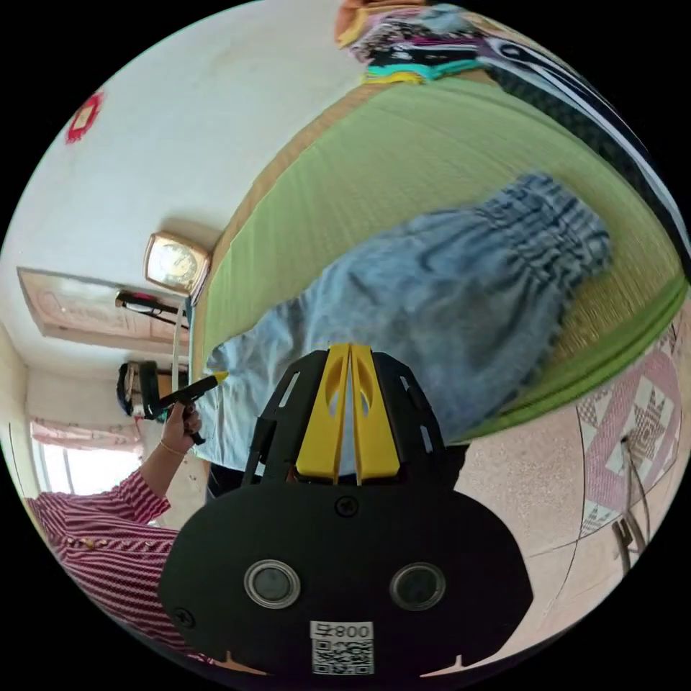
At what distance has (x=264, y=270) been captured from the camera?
19.85 inches

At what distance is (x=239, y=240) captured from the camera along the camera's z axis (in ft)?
2.336

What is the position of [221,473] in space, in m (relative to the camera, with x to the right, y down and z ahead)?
(-0.488, 0.465, 0.600)

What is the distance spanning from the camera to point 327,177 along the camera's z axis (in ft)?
1.298

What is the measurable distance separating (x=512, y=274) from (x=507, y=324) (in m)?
0.050

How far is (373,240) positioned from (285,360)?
0.809ft

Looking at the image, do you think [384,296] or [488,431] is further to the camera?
[384,296]

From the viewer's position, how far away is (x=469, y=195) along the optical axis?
19.5 cm

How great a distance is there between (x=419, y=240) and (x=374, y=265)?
6.8 centimetres

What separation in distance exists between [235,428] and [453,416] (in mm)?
531

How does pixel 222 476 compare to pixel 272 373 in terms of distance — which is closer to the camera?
pixel 272 373

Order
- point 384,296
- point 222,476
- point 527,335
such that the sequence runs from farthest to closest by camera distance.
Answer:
1. point 222,476
2. point 384,296
3. point 527,335

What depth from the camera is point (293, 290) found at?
1.315ft

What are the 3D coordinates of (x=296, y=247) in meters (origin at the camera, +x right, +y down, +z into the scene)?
(-0.121, -0.234, 0.419)

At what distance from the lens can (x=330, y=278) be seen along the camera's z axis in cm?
30.5

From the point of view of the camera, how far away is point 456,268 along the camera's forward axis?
0.612ft

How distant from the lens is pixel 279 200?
1.752 ft

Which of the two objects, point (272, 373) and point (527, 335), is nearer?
point (527, 335)

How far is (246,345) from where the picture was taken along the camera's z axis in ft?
1.454

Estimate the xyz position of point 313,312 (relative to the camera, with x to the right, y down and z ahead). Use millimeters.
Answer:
(-59, -62, 325)

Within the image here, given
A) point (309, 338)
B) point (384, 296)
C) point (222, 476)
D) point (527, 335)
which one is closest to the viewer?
point (527, 335)

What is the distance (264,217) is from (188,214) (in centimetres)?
68.4

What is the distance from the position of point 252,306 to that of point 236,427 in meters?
0.335
